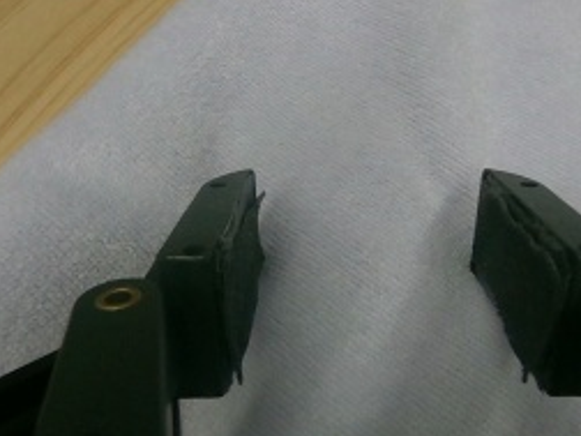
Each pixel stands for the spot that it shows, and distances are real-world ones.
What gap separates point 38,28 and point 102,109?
3.5 cm

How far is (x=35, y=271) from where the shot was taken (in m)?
0.116

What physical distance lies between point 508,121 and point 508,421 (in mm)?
73

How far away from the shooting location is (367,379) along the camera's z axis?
10.2 cm

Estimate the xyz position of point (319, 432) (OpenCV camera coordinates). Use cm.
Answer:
(0.6, 4.3, 9.9)

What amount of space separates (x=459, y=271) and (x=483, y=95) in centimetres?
5.3

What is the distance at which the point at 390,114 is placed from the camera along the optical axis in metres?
0.127

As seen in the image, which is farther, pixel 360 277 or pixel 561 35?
pixel 561 35

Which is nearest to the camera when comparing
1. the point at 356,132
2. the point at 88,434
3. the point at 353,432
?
the point at 88,434

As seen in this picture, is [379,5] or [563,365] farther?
[379,5]

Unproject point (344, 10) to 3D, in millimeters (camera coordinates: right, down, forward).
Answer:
(15, -58, 140)

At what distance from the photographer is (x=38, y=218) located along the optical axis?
12.1cm

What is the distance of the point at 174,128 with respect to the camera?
0.420 ft

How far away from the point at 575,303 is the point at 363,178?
60mm

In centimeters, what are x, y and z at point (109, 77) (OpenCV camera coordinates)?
(-4.7, -3.7, 13.5)

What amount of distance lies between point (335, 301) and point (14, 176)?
0.270 feet

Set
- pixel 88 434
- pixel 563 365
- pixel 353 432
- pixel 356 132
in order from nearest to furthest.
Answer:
pixel 88 434
pixel 563 365
pixel 353 432
pixel 356 132

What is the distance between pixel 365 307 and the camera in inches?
4.25

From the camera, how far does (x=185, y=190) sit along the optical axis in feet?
0.399

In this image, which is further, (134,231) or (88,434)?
(134,231)

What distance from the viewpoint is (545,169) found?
11.4cm

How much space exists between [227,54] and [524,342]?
102 mm

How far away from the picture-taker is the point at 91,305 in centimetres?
7.0
